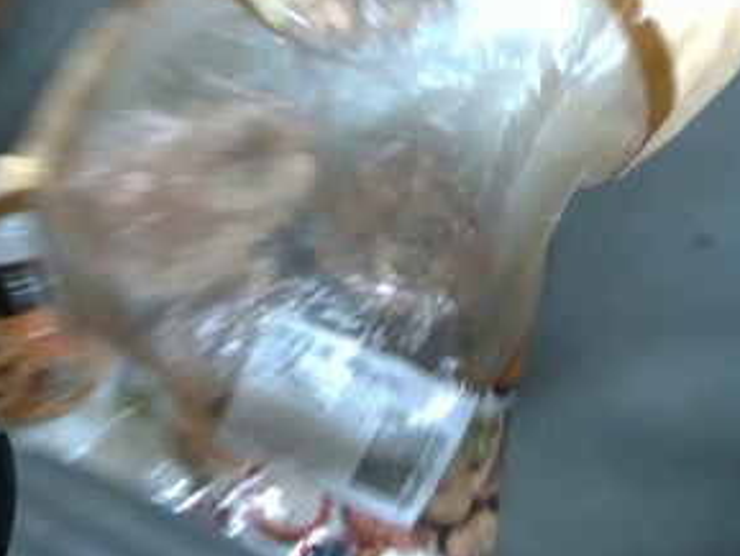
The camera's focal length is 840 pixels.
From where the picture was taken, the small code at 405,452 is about 18.8 cm away.
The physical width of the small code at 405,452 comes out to 1.6 cm.
